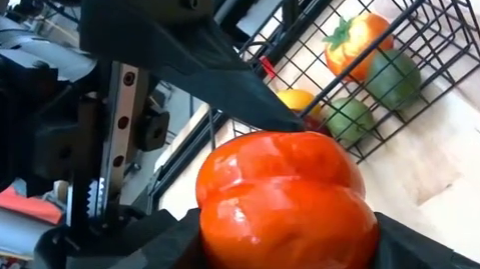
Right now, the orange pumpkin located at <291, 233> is 3 centimetres from the gripper tips.
